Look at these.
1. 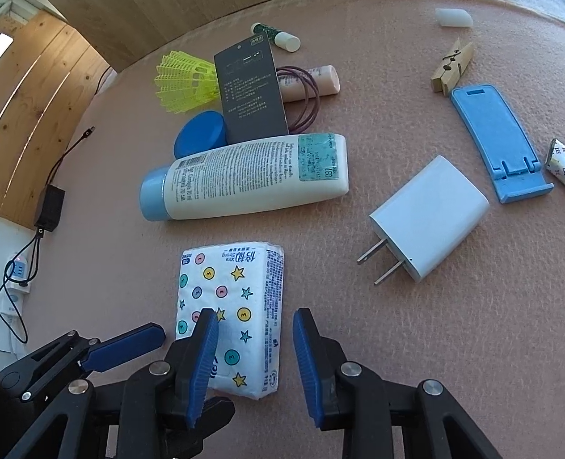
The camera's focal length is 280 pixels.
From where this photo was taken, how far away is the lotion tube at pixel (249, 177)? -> Approx. 5.7 inches
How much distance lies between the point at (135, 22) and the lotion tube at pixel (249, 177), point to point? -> Approx. 16.7 inches
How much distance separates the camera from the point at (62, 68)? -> Approx. 14.8 inches
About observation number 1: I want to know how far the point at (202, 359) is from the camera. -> Approx. 3.2 inches
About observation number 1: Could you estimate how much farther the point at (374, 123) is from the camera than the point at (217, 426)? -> Approx. 2.0 inches
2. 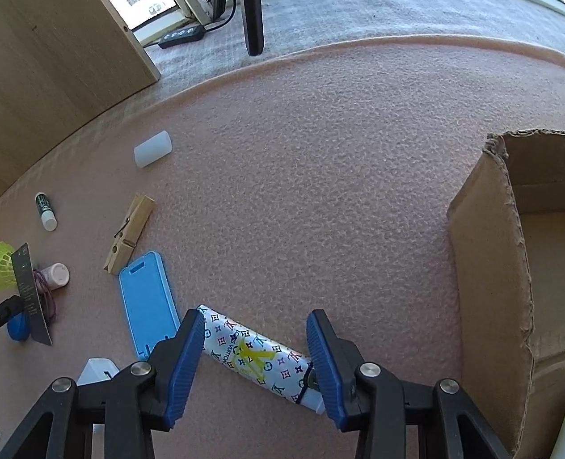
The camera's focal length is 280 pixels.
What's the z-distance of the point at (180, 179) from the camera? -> Approx. 7.1 inches
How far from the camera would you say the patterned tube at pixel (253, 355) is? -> Approx. 4.6 inches
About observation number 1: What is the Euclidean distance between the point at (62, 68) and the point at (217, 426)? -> Approx. 27.0 inches
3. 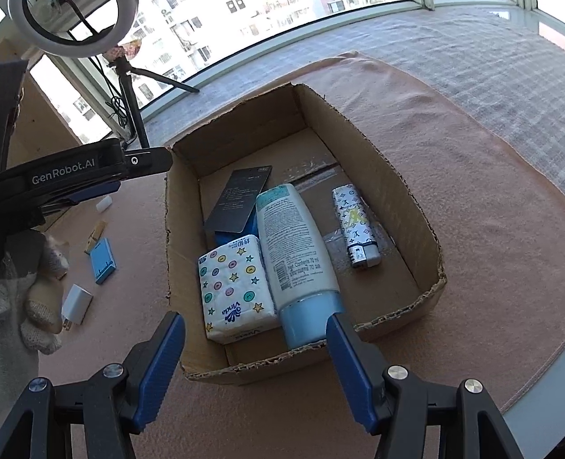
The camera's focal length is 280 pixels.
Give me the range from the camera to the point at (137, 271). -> Approx. 11.4 inches
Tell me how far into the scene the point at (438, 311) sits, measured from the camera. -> Approx. 6.7 inches
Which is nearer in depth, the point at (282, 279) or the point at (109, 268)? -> The point at (282, 279)
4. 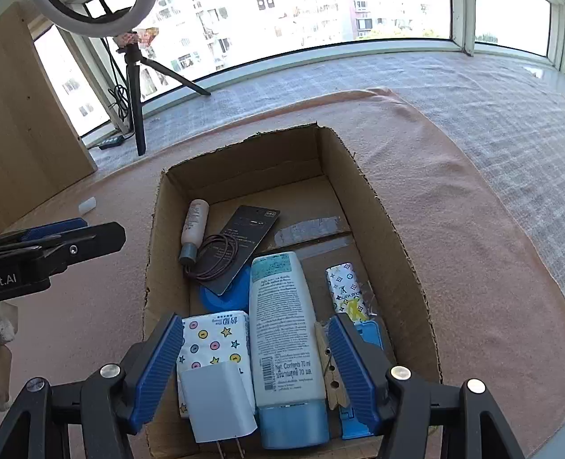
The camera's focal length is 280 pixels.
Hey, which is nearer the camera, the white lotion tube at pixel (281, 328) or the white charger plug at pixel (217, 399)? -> The white charger plug
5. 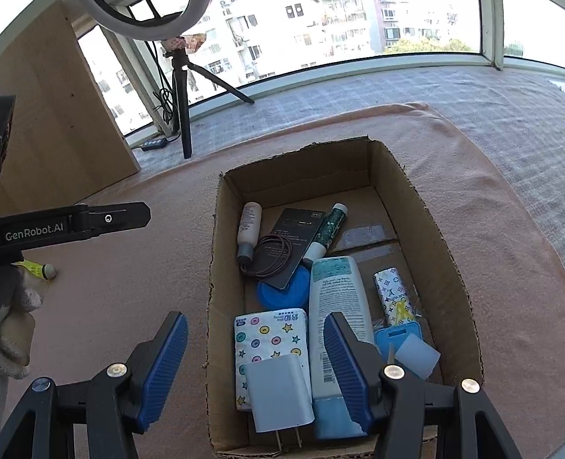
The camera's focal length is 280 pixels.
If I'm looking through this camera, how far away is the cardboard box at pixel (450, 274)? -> Approx. 6.5 inches
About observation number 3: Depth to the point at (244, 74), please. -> Approx. 20.1 inches
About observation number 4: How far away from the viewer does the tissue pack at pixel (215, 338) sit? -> Approx. 6.8 inches
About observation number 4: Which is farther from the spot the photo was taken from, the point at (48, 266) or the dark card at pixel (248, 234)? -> The dark card at pixel (248, 234)
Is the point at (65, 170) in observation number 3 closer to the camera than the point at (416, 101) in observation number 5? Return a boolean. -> True
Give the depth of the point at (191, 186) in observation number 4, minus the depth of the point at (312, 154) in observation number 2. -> 4.5 inches
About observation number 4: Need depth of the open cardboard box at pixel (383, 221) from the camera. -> Approx. 7.1 inches
